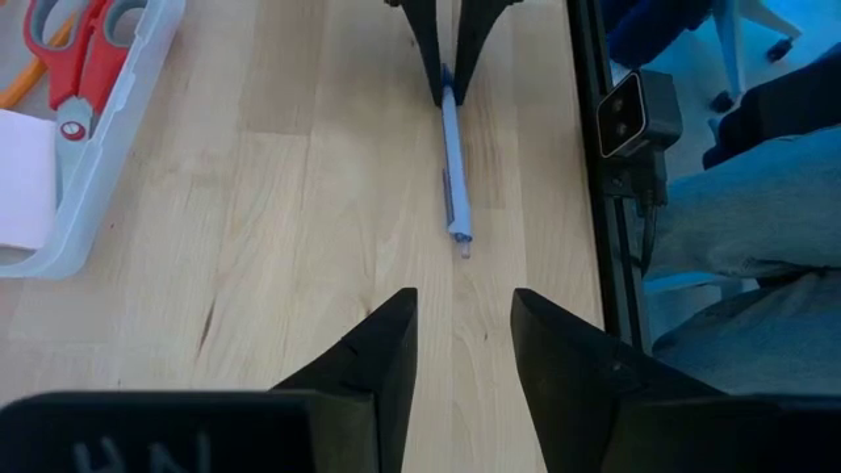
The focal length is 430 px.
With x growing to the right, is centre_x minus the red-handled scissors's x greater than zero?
yes

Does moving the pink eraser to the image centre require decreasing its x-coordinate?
no

